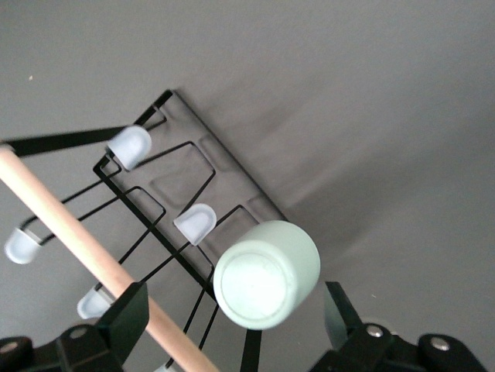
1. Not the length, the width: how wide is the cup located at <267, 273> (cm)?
5.7 cm
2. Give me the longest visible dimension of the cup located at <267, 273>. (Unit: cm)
8.3 cm
